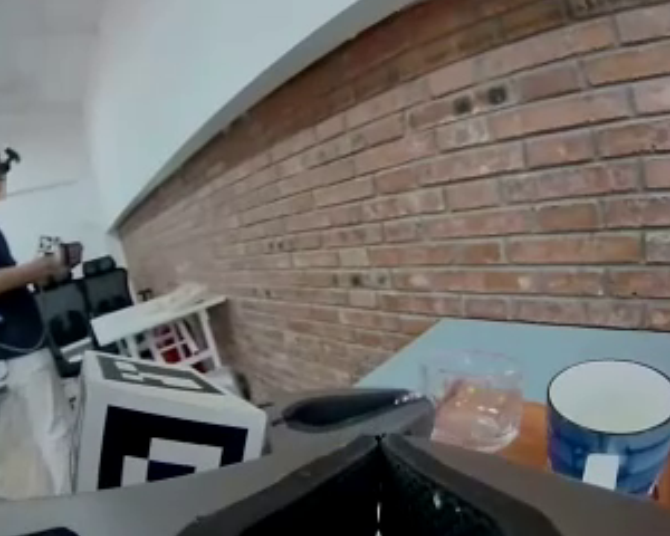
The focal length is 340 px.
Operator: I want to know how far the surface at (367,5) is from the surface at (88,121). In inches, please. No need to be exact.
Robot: Around 149 in, point to point.
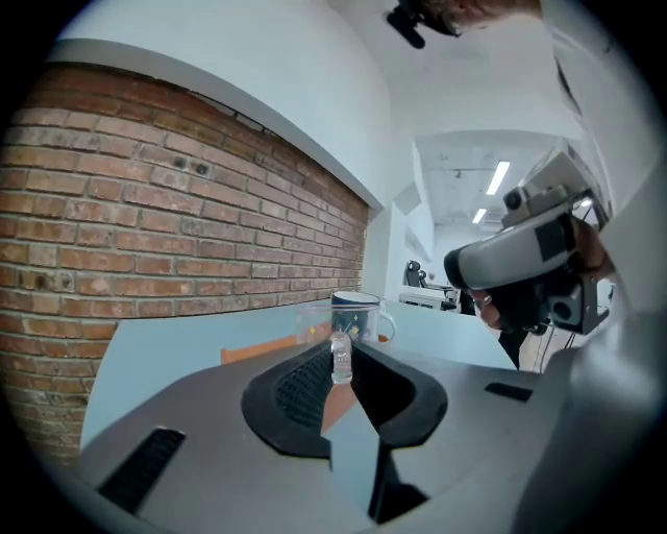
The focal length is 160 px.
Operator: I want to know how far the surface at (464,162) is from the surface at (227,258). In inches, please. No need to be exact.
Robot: Around 138 in, point to point.
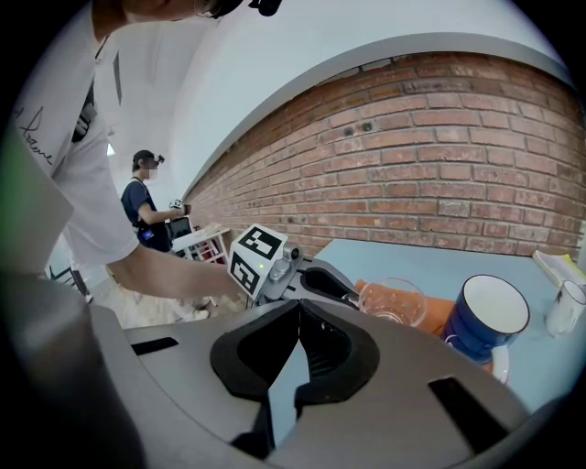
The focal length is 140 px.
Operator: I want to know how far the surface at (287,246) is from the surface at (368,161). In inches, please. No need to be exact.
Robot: Around 17 in, point to point.
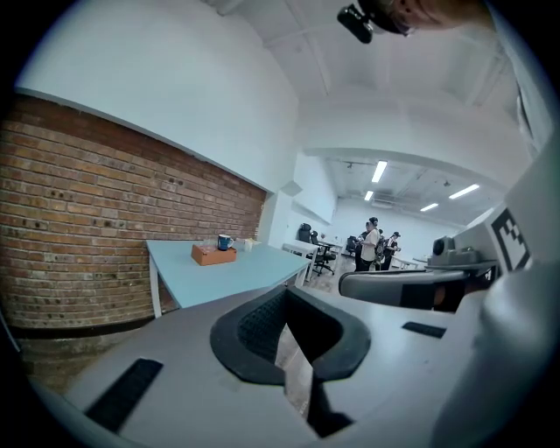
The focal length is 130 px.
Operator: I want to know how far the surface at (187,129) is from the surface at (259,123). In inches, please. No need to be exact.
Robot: Around 30 in, point to point.
